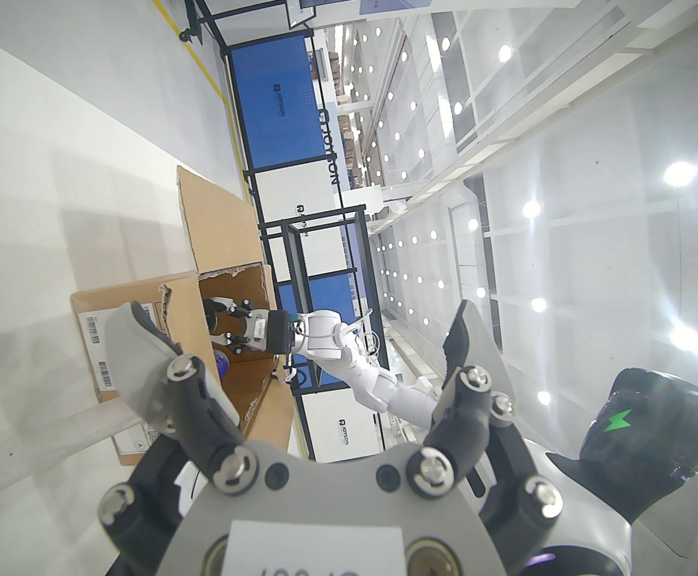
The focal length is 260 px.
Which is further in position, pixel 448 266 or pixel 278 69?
pixel 448 266

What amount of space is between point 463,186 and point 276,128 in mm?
3915

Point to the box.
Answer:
(191, 314)

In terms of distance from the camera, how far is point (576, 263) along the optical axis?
3.69 metres

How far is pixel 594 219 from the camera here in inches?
133.19

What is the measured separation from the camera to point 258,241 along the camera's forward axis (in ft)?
1.79

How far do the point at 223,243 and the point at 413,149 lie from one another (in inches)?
268.30

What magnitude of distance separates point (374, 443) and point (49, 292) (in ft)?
12.98

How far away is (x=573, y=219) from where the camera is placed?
3.60 meters

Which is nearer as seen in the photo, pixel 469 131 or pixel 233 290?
pixel 233 290

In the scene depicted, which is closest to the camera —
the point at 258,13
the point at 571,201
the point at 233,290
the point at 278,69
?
the point at 233,290

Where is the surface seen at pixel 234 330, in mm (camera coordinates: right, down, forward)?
(-179, 69, 472)

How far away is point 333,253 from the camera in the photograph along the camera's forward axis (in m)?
3.40

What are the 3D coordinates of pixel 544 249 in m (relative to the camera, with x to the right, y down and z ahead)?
(3.392, -0.698, 4.054)

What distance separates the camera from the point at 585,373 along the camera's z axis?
376.7 cm

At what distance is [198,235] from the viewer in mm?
299

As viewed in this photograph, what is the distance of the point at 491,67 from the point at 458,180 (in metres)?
1.90

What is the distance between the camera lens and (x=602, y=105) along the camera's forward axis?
3053 millimetres
